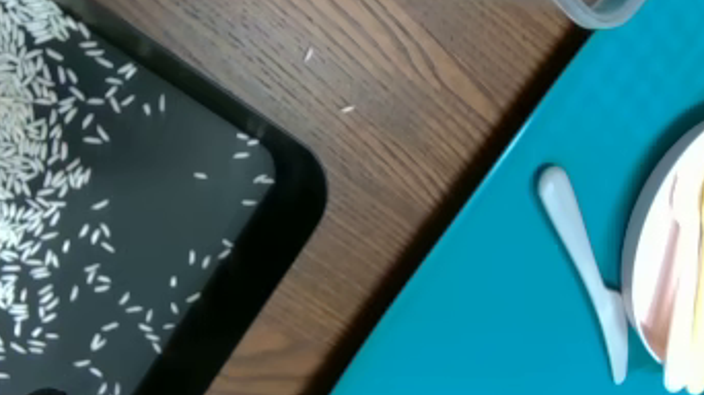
What's the camera depth reading for the point at (243, 122)? Round it. Write numbers in words. -> twenty-nine centimetres
Depth of the point at (79, 324) from the viewer? Round it. Write numbers in words. -> twenty-nine centimetres
Estimate depth: the point at (476, 237). Round it. Write numbers in words. -> thirty-six centimetres
The point at (108, 126) — depth? Round it. Write numbers in words. -> twenty-seven centimetres
How much distance separates the camera from the point at (99, 282)? Round it. Write numbers in words. -> twenty-nine centimetres
Please tell me whether the point at (62, 134) or the point at (435, 177) is farther from the camera. -> the point at (435, 177)
Tell me how far it is between the point at (62, 134) and the point at (243, 122). Round it. Write numbers in words. -> seven centimetres
